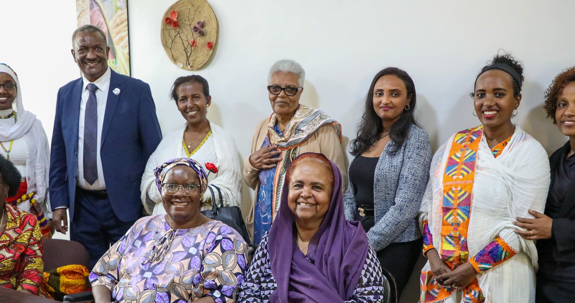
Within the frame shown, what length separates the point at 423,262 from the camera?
3390 mm

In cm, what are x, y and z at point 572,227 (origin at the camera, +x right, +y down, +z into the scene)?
(131, 35, 253)

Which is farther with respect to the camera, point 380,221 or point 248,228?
point 248,228

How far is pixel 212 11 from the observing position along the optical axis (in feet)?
13.6

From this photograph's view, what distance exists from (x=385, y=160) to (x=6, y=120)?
8.41 feet

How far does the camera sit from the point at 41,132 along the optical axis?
12.5 feet

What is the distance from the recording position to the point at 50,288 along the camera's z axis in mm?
2886

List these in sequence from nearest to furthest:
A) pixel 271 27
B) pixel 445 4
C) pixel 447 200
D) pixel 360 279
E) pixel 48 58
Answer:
pixel 360 279
pixel 447 200
pixel 445 4
pixel 271 27
pixel 48 58

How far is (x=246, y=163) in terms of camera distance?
3437 millimetres

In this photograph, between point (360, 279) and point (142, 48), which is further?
point (142, 48)

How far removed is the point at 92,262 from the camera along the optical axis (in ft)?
11.9

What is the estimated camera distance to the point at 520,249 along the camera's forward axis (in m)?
2.66

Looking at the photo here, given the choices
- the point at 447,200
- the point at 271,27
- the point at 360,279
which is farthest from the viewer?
the point at 271,27

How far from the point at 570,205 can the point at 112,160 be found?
2.64 meters

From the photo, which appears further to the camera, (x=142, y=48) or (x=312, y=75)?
(x=142, y=48)

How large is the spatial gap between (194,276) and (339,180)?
2.52 feet

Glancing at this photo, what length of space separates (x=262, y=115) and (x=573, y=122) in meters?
2.12

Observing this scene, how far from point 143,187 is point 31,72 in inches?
98.3

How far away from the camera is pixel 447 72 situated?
3343mm

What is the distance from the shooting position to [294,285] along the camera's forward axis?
7.38ft

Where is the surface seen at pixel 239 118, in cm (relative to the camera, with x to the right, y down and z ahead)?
(-37, -26, 416)

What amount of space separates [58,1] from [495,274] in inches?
170

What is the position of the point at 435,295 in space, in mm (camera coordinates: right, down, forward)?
(766, 746, 2808)
